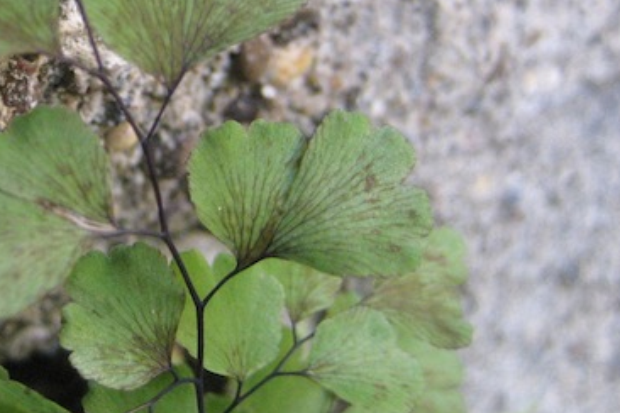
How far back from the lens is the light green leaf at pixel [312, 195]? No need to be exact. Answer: approx. 4 inches
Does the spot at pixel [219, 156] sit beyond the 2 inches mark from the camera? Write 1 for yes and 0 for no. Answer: 1
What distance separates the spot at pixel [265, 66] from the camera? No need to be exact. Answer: approx. 5 inches
